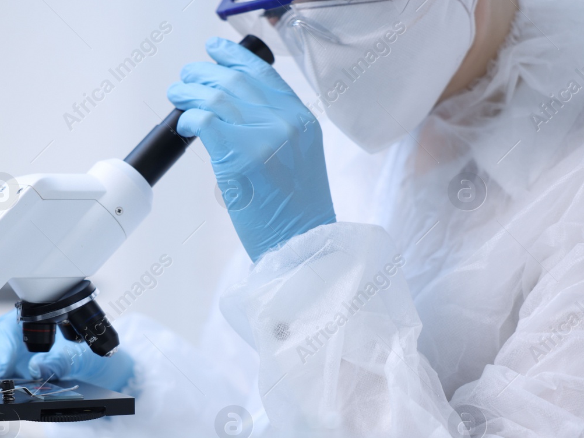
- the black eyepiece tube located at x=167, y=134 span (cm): 11.2
